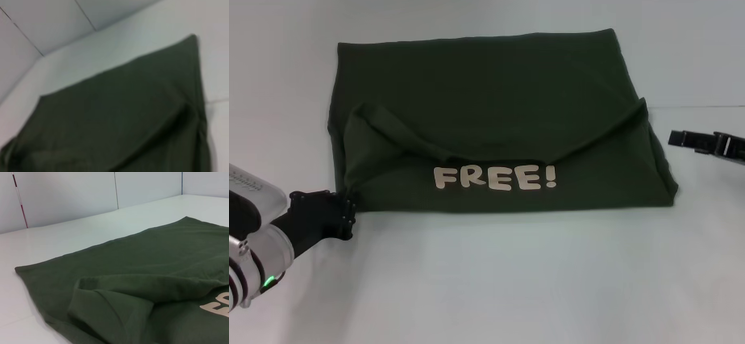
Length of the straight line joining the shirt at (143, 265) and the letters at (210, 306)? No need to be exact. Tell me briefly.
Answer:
It comes to 166 mm.
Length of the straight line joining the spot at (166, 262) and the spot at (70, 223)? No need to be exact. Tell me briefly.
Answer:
It comes to 507 mm.
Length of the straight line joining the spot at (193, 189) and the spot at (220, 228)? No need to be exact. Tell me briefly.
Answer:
It comes to 580 mm.
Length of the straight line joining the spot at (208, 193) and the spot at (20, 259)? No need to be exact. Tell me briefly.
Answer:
It comes to 894 mm.
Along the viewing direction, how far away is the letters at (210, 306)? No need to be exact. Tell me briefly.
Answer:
The camera is 298 mm from the letters at (210, 306).
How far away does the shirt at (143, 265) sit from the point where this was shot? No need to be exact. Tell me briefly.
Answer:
Close to 438 mm.
